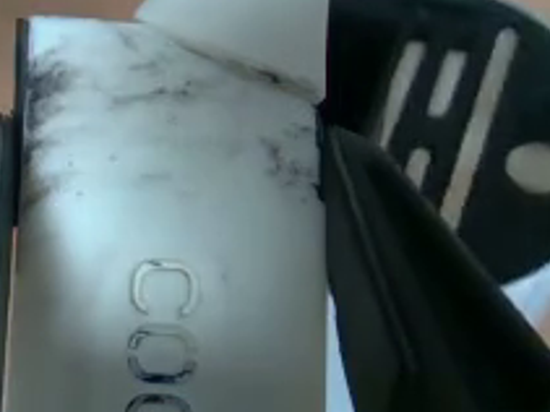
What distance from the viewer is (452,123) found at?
1.078ft

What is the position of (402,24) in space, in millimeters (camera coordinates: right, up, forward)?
(47, 70, 345)

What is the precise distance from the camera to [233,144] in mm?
138

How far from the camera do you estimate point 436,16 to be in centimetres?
34.5

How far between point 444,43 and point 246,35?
8.28 inches

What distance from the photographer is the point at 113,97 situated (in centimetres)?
13.8

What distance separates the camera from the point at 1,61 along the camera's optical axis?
0.639 meters

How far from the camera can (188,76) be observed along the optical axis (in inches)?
5.55

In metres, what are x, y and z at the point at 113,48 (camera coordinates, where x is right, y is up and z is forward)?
(-0.027, 0.026, 0.140)

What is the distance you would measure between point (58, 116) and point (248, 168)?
1.26 inches

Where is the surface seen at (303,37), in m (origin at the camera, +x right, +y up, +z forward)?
(0.004, 0.028, 0.148)

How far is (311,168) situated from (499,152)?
19.4 cm

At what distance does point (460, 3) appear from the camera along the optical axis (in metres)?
0.344

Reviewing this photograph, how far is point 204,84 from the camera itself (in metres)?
0.141

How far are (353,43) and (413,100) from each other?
3.3cm

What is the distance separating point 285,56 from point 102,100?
3.2 cm

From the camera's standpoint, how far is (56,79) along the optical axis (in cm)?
13.7
